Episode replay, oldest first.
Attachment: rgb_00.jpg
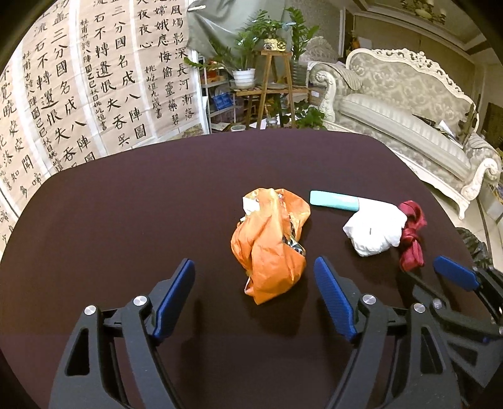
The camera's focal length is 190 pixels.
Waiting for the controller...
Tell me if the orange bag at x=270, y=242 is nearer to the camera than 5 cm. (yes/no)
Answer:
No
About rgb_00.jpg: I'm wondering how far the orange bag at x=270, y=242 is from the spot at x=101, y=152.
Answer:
Looks like 101.3 cm.
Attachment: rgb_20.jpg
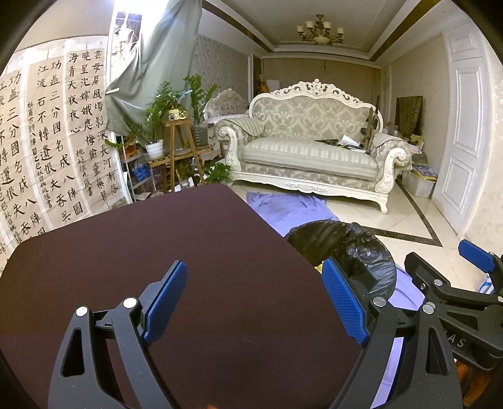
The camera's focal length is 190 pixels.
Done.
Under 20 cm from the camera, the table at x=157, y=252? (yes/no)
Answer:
No
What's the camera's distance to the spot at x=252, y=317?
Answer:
Around 19.4 cm.
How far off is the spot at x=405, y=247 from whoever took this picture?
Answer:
It's roughly 110.8 cm from the lens.
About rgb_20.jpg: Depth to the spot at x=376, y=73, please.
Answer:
Roughly 337.7 cm.
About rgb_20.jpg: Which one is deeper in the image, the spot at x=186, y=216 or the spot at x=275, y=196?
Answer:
That's the spot at x=275, y=196.
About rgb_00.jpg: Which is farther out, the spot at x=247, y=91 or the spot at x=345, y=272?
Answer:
Farther: the spot at x=247, y=91
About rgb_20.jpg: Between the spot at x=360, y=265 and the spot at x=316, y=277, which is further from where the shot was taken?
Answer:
Looks like the spot at x=360, y=265.
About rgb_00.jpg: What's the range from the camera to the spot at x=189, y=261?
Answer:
About 10.6 cm from the camera.
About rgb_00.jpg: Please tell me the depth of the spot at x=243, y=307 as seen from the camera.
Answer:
11.6 cm.
